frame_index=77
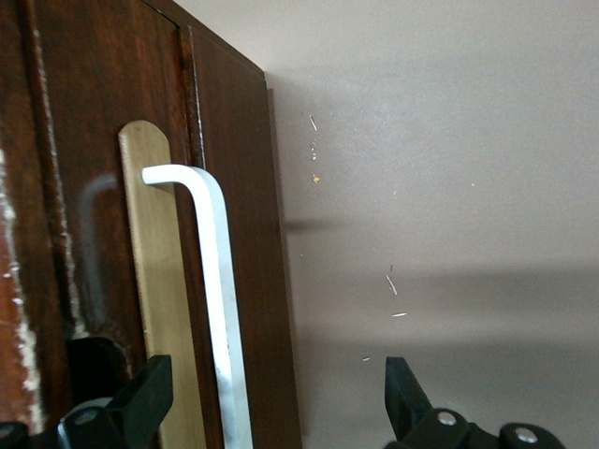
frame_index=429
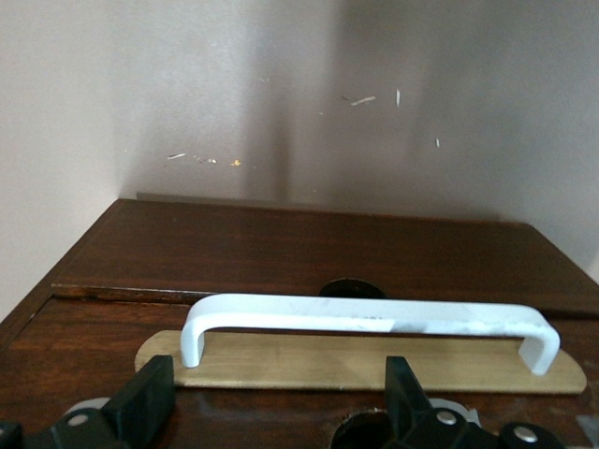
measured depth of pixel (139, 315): 0.179 m
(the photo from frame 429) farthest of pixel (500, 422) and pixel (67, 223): pixel (67, 223)
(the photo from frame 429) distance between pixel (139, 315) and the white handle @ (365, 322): 0.111 m
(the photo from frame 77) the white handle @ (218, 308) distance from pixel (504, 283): 0.211 m
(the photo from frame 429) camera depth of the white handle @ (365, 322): 0.144 m
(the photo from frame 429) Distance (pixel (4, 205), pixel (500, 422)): 0.359 m
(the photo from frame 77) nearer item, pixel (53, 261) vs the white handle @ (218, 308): pixel (53, 261)
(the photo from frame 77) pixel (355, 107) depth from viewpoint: 0.279 m
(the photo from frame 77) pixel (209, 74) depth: 0.206 m
